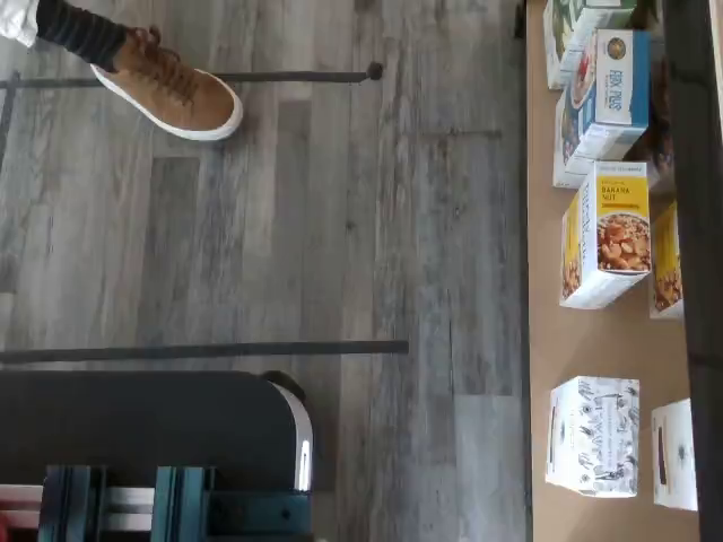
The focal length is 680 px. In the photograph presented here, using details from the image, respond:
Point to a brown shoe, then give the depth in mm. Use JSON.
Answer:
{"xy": [170, 90], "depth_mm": 1067}

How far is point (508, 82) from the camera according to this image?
3.663ft

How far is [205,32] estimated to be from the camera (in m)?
1.19

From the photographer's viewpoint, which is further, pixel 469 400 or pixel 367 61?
pixel 367 61

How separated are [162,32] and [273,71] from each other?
215 mm

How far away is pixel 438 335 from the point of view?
3.372 feet

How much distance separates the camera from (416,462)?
0.99 metres

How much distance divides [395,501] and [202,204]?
0.55 metres

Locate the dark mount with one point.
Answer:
[148,453]

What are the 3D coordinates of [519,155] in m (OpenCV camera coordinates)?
(0.236, -0.204, 1.089)

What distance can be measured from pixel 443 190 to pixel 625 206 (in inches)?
14.55

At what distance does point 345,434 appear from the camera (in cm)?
100.9

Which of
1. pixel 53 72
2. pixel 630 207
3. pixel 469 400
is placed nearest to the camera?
pixel 630 207

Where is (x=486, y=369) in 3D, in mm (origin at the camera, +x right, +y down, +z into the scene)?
(171, 128, 1011)

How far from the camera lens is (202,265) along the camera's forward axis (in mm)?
1086

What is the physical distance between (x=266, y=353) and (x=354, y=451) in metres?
0.20

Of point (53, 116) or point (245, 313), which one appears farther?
point (53, 116)

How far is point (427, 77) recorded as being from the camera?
1.13 metres

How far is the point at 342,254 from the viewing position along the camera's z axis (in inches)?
42.08
